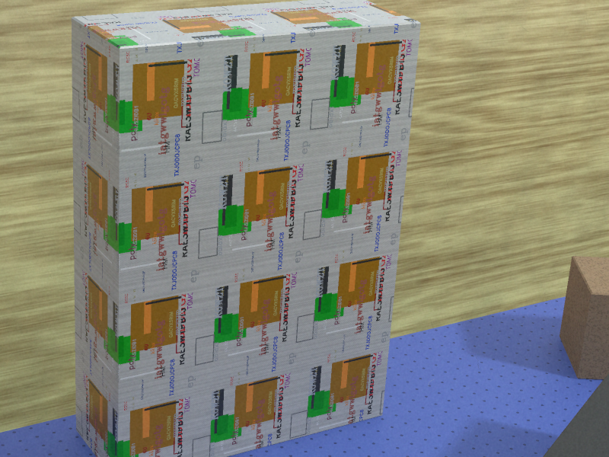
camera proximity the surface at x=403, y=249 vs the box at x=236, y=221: the box at x=236, y=221
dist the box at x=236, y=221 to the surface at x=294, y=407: 12 cm
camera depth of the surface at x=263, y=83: 59 cm
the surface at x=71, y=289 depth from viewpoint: 103 cm
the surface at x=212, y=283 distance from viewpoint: 62 cm
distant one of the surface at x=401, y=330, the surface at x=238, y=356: the surface at x=401, y=330
